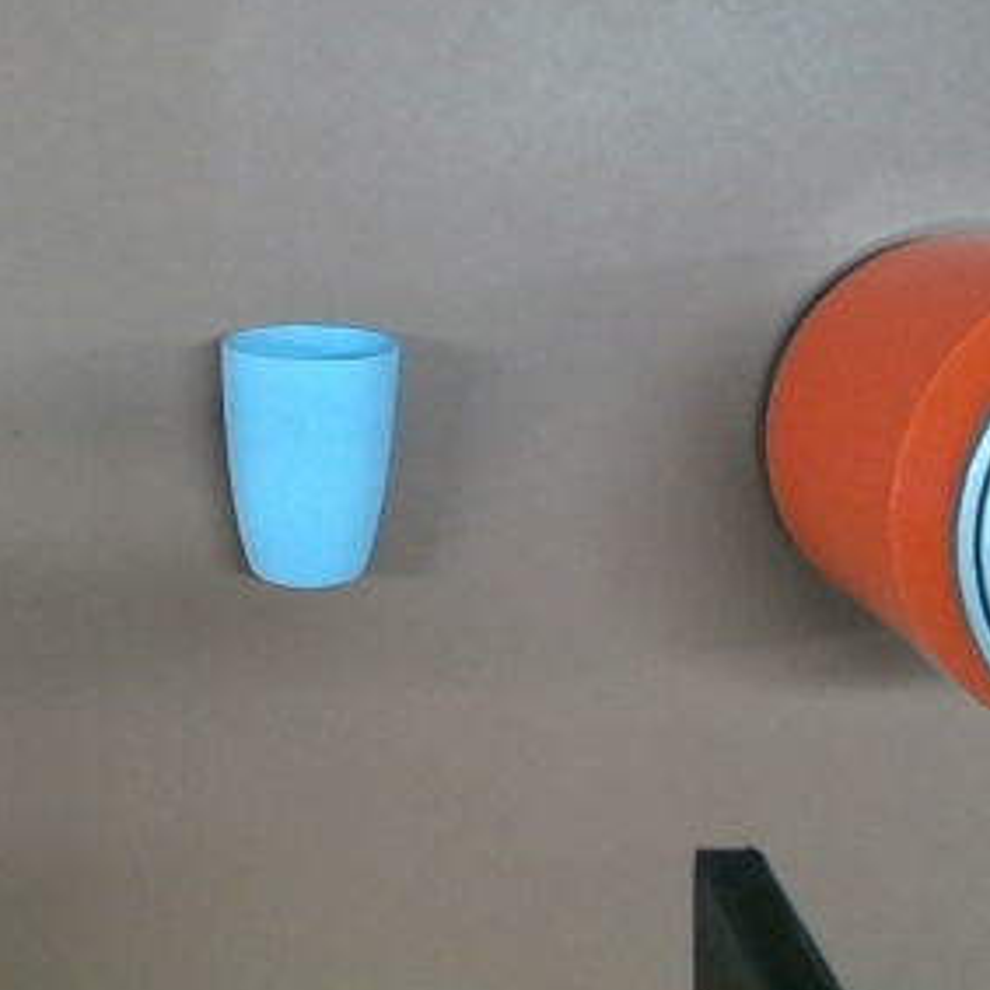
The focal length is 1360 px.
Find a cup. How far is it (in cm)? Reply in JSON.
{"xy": [313, 390], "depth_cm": 56.6}
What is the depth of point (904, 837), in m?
0.66
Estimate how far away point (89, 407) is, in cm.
63.7
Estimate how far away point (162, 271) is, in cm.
62.7
